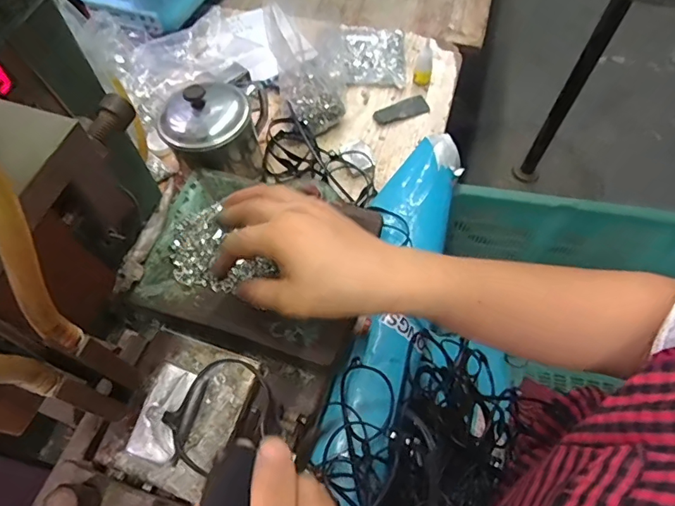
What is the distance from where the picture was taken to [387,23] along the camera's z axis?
3.012 feet

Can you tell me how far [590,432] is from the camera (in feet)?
1.02

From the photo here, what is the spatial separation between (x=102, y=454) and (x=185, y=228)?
0.821 feet

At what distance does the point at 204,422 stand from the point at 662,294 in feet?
1.05

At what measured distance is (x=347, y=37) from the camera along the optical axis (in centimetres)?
76.5

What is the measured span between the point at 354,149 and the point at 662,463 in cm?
45.9

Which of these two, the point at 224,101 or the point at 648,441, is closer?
the point at 648,441

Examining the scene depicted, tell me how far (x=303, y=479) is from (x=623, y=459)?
195mm

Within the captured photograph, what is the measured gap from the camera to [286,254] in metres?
0.33

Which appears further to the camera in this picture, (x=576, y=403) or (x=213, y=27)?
(x=213, y=27)

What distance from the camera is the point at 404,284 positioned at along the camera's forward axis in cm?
32.2

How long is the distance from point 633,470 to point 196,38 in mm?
717

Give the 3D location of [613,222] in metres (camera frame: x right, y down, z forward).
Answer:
(0.732, -0.080, 1.303)

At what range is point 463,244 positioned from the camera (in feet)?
5.11

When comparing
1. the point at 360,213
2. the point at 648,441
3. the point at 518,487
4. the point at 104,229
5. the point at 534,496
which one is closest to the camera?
the point at 648,441

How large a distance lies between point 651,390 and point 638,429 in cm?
2.4

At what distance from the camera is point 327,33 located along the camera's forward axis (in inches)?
30.20

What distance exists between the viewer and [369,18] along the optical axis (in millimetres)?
919

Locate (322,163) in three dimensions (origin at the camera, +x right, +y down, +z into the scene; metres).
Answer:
(-0.019, -0.107, 0.581)

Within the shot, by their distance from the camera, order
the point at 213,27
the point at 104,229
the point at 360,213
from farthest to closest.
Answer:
the point at 213,27, the point at 360,213, the point at 104,229

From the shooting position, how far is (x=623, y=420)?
28.6 centimetres

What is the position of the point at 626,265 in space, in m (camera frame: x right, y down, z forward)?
(0.874, 0.040, 1.485)

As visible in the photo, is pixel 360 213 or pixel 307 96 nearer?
pixel 360 213
